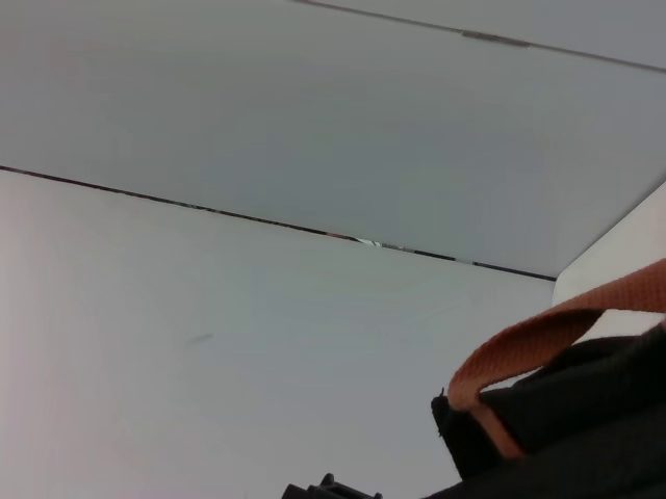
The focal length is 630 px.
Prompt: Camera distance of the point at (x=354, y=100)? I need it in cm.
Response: Around 55.5 centimeters

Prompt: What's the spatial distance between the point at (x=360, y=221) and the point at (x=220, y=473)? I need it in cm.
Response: Around 34.0 centimeters

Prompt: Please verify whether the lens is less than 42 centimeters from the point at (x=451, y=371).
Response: No

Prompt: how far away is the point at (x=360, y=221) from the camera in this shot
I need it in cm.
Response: Around 77.8 centimeters

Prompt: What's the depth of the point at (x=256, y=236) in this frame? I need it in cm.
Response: Around 83.0 centimeters

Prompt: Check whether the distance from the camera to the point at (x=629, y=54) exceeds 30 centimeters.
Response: Yes

